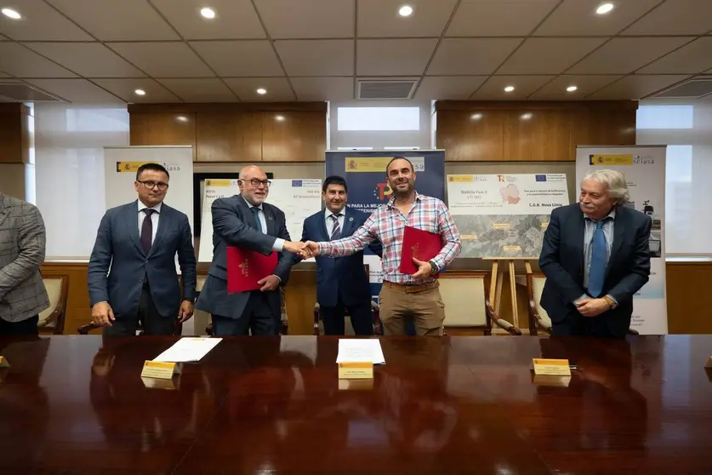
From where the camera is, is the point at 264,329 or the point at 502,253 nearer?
the point at 264,329

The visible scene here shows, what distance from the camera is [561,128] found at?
14.4ft

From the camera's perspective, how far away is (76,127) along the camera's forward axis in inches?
185

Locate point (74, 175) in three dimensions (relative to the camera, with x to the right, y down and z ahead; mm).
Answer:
(-3635, -796, 4691)

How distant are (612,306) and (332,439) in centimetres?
163

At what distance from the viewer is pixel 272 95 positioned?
4172mm

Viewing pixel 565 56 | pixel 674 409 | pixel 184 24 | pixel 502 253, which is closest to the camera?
pixel 674 409

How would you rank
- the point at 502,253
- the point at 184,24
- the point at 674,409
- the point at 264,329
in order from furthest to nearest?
the point at 502,253 > the point at 184,24 > the point at 264,329 > the point at 674,409

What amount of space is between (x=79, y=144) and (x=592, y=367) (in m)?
5.81

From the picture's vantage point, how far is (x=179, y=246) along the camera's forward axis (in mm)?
2342

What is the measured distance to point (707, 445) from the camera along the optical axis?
81 centimetres

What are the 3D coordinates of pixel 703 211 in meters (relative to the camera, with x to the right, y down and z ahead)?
(4.50, -0.34, 4.70)

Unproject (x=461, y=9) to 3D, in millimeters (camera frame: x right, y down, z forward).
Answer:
(738, -1592, 2543)

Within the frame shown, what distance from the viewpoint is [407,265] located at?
6.38 ft

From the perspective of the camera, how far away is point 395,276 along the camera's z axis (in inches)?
84.8

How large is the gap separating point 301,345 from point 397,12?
2.36 m

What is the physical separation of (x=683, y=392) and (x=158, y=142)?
5017mm

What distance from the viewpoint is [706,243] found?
4.69 metres

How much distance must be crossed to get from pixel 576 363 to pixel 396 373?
26.2 inches

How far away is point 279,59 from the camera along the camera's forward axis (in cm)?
327

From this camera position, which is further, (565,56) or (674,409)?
(565,56)

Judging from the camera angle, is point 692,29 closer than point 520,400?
No

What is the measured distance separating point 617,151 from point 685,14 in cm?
186
